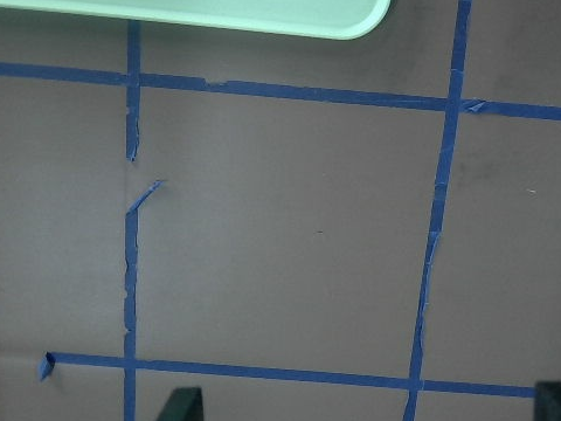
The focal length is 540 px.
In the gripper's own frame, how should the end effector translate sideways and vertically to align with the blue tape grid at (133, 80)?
Left by 6.2 inches / up by 4.8 inches.
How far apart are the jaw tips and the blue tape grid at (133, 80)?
13.0 inches.
